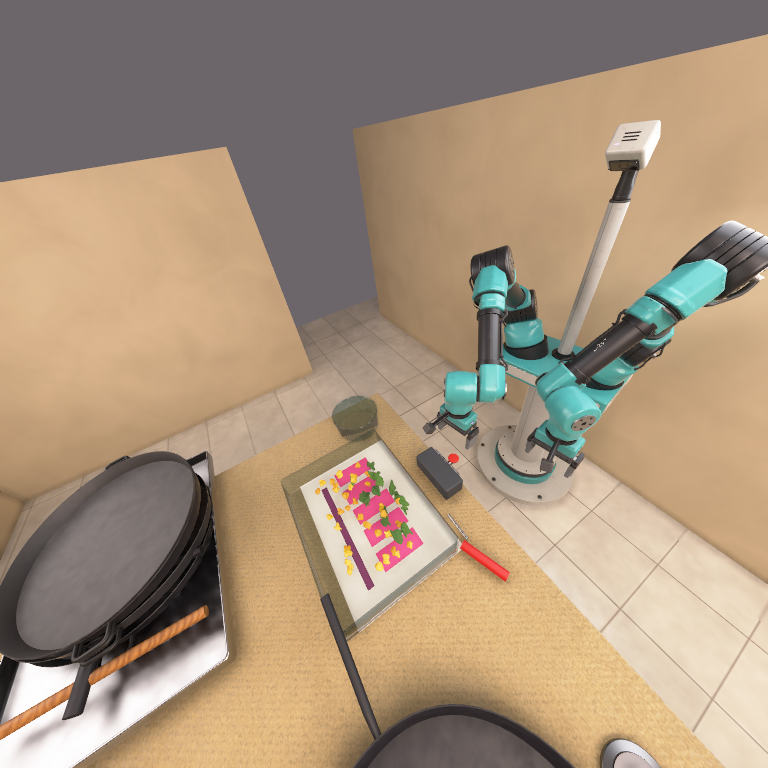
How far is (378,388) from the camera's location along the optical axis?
2.441m

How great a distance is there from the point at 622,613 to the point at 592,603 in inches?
4.26

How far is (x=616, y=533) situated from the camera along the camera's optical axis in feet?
4.621

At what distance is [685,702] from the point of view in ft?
3.275

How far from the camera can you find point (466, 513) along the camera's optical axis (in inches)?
33.61

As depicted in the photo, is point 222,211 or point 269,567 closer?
point 269,567

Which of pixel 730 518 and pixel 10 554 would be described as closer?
pixel 730 518

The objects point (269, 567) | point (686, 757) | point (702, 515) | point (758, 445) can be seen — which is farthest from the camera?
point (702, 515)

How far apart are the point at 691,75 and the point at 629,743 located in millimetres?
1648

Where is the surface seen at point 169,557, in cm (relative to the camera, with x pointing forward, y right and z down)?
(72.5, -55.8, 45.1)

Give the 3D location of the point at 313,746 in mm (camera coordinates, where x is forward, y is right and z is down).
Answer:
(560, -142, 728)

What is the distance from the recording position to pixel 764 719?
3.121 ft

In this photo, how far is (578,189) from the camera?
116.5 centimetres

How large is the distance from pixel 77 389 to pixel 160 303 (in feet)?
2.588

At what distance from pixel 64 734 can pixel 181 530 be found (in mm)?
429

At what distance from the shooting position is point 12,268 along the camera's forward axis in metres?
1.432

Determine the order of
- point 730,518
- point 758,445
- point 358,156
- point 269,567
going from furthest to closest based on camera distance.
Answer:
1. point 358,156
2. point 730,518
3. point 758,445
4. point 269,567

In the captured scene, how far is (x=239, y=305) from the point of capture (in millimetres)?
2073

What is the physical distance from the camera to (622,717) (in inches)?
21.19

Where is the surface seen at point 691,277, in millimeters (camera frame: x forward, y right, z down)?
(516, 569, -197)

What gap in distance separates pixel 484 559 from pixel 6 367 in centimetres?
265.2

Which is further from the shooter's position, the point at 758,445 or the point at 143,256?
the point at 143,256

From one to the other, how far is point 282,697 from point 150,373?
2.150 metres
